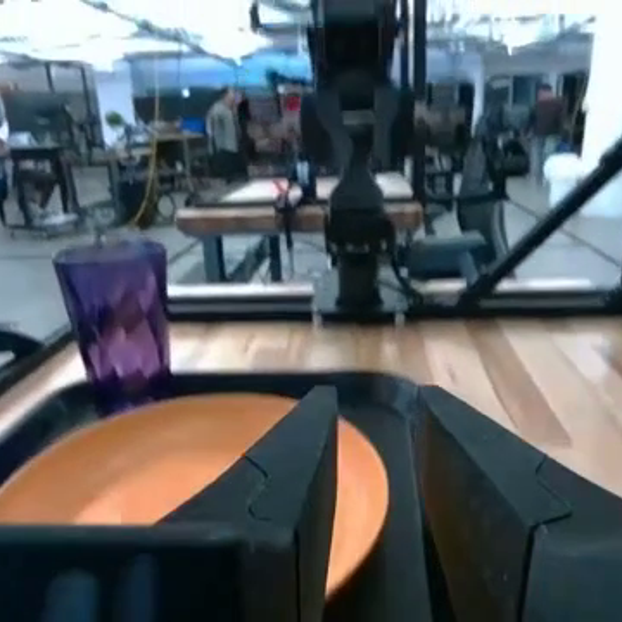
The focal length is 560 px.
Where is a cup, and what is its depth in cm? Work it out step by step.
Position in the image: (111, 275)
Edges: (74, 333), (167, 320)
Span in the image = √((167 - 74)² + (333 - 320)²) = 94 px
True span ≈ 7.6 cm
Depth = focal length · true span / span in the image = 560 · 7.6 / 94 = 45.3 cm
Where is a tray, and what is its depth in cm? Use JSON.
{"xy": [384, 595], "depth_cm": 30.9}
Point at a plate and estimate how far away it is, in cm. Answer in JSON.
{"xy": [133, 463], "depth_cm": 42.8}
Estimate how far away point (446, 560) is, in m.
0.088
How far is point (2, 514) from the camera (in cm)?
34.3
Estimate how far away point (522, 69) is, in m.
4.492
